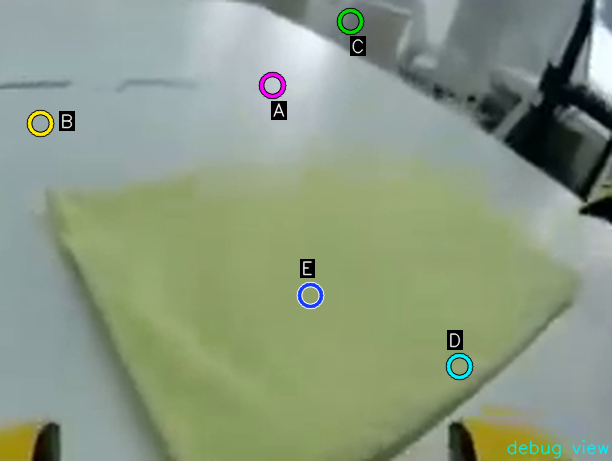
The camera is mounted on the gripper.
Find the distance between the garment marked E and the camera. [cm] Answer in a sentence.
Along the camera's viewing axis, the garment marked E is 27 cm out.
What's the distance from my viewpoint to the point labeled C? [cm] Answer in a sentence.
Measured from the camera, the point labeled C is 309 cm away.
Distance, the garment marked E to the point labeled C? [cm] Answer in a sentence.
The vector from the garment marked E to the point labeled C has a length of 321 cm.
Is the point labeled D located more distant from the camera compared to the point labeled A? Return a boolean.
false
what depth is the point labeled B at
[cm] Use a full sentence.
The distance from the camera to the point labeled B comes out to 34 cm.
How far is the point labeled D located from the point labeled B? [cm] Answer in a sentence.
From the point labeled D to the point labeled B it is 36 cm.
